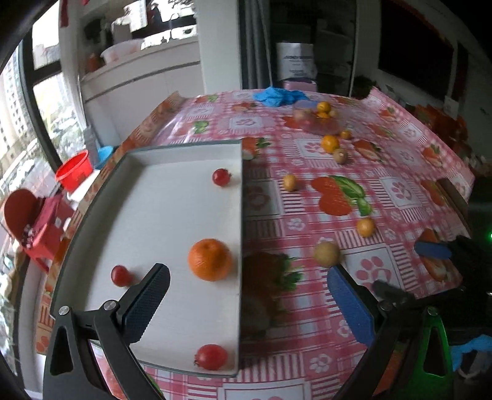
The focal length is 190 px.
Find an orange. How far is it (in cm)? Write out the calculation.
Pixel: (209, 257)
Edge pixels: (187, 259), (232, 259)
Size in the image = 232 - 187 = 45 px
Real size ≈ 3.4 cm
Distance from the camera = focal length × real size / size in the image = 190 × 3.4 / 45 = 14.4 cm
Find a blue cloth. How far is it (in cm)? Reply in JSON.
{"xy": [272, 96], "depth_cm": 42.3}
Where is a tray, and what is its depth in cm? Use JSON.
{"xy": [159, 202], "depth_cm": 21.2}
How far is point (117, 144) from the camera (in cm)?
125.8
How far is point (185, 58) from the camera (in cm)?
89.1
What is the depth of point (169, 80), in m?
0.989
